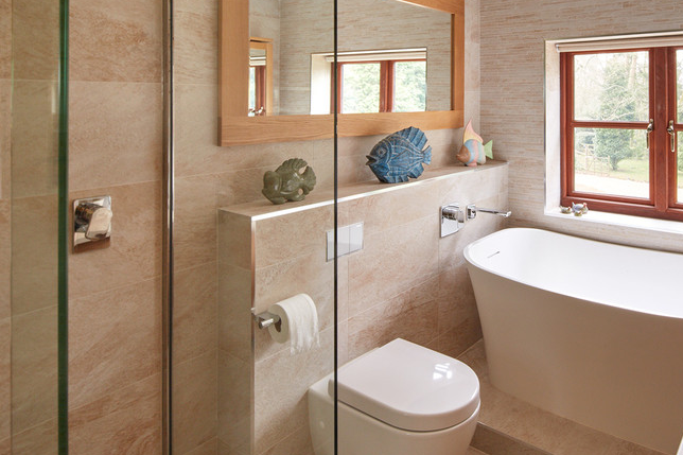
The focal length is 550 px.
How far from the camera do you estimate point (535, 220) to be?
11.7ft

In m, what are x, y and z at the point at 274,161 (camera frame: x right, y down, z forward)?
(-0.18, -0.18, 1.50)

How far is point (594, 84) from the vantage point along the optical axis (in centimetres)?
343

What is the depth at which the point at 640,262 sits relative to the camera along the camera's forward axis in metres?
3.08

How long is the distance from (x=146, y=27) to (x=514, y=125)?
99.6 inches

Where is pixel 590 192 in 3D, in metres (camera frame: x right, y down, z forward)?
(1.68, -0.24, 3.57)

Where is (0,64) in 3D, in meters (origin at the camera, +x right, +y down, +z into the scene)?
(-0.45, -0.22, 0.79)

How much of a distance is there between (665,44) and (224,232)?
112 inches

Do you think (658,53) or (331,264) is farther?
(658,53)

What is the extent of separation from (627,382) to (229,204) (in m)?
1.96

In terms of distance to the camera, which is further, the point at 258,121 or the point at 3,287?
the point at 258,121

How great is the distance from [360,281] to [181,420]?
3.35ft

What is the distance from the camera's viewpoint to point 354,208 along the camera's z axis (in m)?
2.49

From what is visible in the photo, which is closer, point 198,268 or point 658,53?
point 198,268

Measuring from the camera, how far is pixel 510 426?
259 centimetres

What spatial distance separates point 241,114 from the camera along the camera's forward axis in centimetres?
158

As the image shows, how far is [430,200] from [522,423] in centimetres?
121

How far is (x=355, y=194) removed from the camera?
250 cm

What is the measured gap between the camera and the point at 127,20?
1.70 metres

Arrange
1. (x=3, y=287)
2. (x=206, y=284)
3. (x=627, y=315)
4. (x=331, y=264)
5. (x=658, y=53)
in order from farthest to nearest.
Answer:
(x=658, y=53)
(x=627, y=315)
(x=206, y=284)
(x=331, y=264)
(x=3, y=287)

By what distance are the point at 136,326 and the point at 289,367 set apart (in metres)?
0.63

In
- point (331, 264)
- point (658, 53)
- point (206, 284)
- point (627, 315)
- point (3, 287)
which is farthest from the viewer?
point (658, 53)

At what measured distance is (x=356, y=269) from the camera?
100 inches
